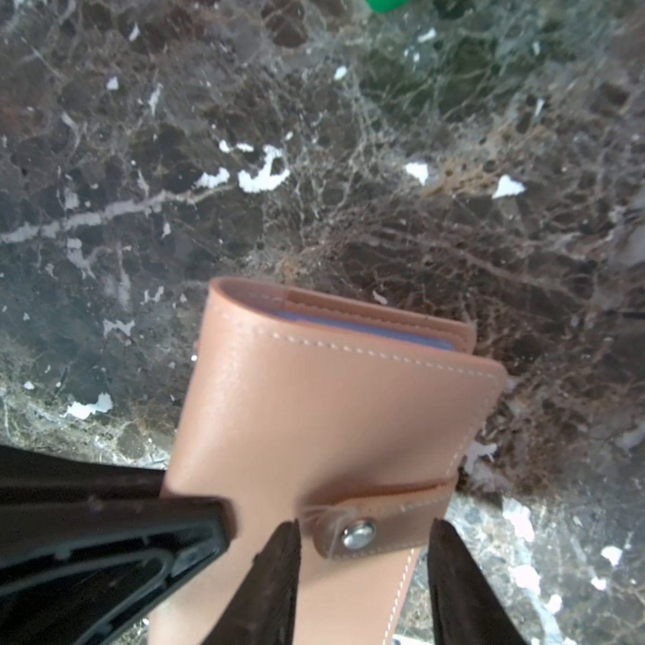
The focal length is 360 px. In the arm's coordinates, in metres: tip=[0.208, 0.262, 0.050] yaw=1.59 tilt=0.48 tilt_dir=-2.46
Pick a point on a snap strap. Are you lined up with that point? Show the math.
Snap strap: at (380, 529)
Going straight down, the gripper lands at: (362, 538)
Error right in the image ≈ 0.005 m
Error up in the image ≈ 0.004 m
Image right, in the arm's axes = (cos(yaw), sin(yaw)) = (cos(1.59), sin(1.59)) = (-0.019, 1.000)
Image up, in the arm's axes = (-sin(yaw), cos(yaw)) = (-1.000, -0.019)
Move = error right × image right + error up × image up = 0.005 × (-0.019, 1.000) + 0.004 × (-1.000, -0.019) = (-0.004, 0.005) m
Target = tip + move = (0.208, 0.262) + (-0.004, 0.005) = (0.204, 0.267) m
Distance to move = √((-0.004)² + 0.005²) = 0.006 m
Lined up (within 0.02 m)? 0.006 < 0.02, so yes
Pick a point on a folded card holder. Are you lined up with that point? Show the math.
Folded card holder: at (329, 402)
Going straight down, the gripper lands at: (362, 538)
Error right in the image ≈ -0.005 m
Error up in the image ≈ 0.036 m
Image right, in the arm's axes = (cos(yaw), sin(yaw)) = (cos(1.59), sin(1.59)) = (-0.019, 1.000)
Image up, in the arm's axes = (-sin(yaw), cos(yaw)) = (-1.000, -0.019)
Move = error right × image right + error up × image up = -0.005 × (-0.019, 1.000) + 0.036 × (-1.000, -0.019) = (-0.036, -0.006) m
Target = tip + move = (0.208, 0.262) + (-0.036, -0.006) = (0.172, 0.256) m
Distance to move = √((-0.036)² + (-0.006)²) = 0.036 m
Lined up (within 0.02 m)? 0.036 ≥ 0.02, so no
